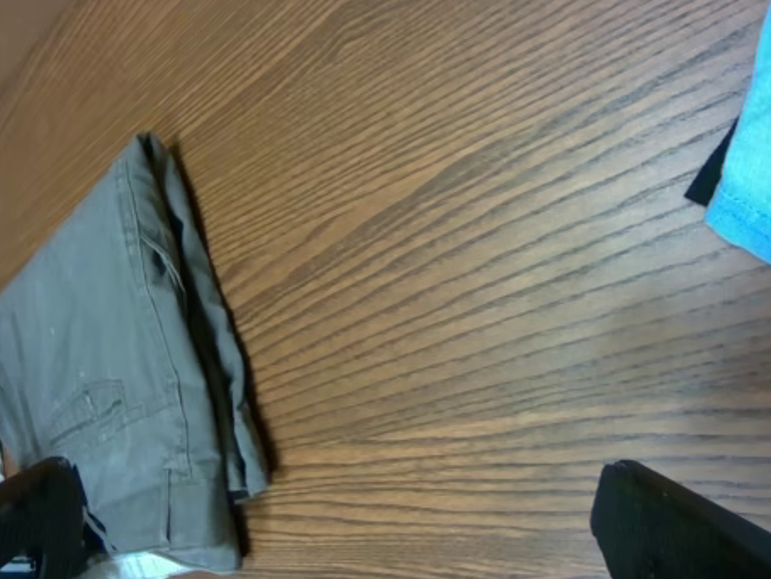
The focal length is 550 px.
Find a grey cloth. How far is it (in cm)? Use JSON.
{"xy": [114, 381], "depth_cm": 40.6}
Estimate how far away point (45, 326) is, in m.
0.467
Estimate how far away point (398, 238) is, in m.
0.277
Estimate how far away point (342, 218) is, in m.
0.296
